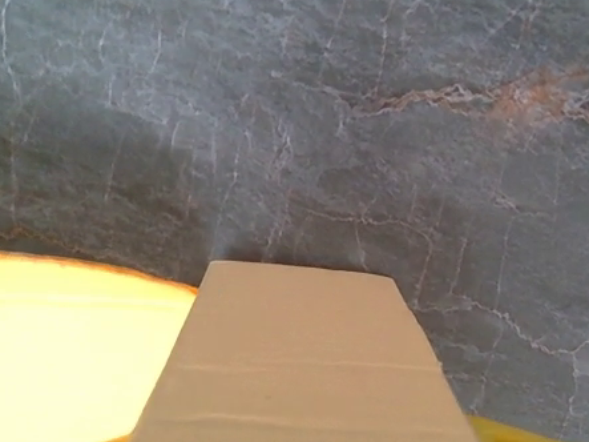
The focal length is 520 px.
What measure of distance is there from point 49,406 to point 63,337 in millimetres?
19

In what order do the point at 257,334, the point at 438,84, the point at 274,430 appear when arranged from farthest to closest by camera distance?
the point at 438,84 → the point at 257,334 → the point at 274,430

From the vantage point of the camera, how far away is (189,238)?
11.7 cm

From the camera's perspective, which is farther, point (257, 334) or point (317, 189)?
point (317, 189)

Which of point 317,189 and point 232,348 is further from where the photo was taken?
point 317,189

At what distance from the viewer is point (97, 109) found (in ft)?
0.37

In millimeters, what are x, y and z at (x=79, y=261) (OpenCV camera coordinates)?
(-49, 9, 121)

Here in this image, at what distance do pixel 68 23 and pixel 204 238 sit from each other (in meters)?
0.05

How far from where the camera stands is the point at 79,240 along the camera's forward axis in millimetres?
119

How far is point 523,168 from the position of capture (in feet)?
0.35

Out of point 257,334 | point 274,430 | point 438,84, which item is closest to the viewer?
point 274,430

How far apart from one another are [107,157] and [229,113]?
28 millimetres

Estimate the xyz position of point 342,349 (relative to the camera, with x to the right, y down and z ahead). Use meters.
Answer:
(0.008, 0.020, 0.082)

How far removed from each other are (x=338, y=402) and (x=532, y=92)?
7.5cm

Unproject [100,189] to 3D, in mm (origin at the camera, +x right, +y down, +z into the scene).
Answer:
(-42, -7, 116)

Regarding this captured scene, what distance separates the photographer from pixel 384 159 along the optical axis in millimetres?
110

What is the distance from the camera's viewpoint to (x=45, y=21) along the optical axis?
0.357ft

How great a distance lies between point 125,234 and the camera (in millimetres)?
118

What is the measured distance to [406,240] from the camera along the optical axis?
0.372 feet

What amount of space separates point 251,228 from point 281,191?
1.1cm

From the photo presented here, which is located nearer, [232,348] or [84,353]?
[232,348]

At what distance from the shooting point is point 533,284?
11.3 cm
